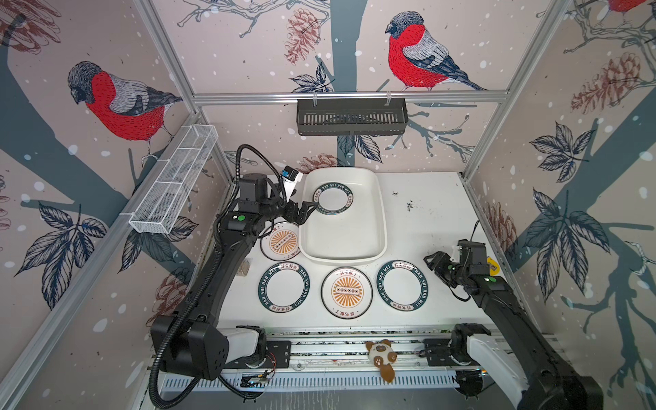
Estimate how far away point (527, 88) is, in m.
0.881
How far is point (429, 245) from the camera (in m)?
0.991
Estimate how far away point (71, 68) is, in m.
0.547
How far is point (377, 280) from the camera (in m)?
0.884
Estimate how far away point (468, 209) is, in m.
1.115
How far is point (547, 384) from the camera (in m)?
0.392
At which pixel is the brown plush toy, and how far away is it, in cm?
(381, 353), 72.0 cm
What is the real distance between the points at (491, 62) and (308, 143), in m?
0.762
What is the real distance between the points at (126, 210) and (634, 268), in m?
1.222
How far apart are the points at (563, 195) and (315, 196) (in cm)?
84.8
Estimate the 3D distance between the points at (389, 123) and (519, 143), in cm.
45.7
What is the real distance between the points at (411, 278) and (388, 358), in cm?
27.8
